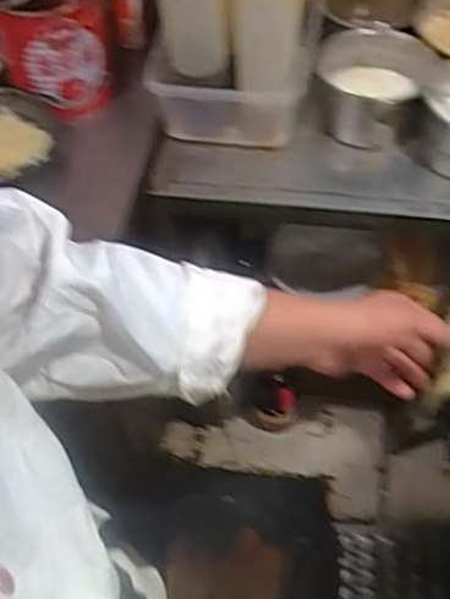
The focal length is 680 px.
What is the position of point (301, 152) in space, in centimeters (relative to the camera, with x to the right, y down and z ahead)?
(10.8, -20.7, 97.7)

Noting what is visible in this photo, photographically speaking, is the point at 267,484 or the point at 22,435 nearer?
the point at 22,435

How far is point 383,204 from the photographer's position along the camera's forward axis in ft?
2.933

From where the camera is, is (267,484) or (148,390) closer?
(148,390)

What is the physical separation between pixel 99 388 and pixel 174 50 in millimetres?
543

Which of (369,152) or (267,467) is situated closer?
(369,152)

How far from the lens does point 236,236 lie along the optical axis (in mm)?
999

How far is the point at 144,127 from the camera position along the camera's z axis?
3.323 ft

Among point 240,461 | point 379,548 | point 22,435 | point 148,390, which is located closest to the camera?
point 22,435

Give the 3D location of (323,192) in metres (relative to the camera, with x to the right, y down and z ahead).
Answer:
(0.132, -0.143, 0.928)

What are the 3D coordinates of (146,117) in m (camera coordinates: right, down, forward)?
(-0.115, -0.263, 1.009)

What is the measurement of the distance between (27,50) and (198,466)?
95.9cm

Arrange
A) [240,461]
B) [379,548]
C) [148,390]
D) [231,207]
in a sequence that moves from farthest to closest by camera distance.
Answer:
[240,461] > [379,548] > [231,207] > [148,390]

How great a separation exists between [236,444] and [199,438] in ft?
0.285

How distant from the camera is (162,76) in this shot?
0.906 metres

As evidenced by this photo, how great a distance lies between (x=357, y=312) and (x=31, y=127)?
0.643 metres

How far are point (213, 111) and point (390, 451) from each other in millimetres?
935

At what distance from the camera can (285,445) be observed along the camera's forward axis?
156.0 cm

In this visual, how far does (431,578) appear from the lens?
1.348 m

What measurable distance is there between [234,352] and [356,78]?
646 mm

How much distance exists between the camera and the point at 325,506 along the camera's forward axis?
1482 mm

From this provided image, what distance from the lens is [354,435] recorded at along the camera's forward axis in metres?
1.562

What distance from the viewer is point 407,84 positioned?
98.3 cm
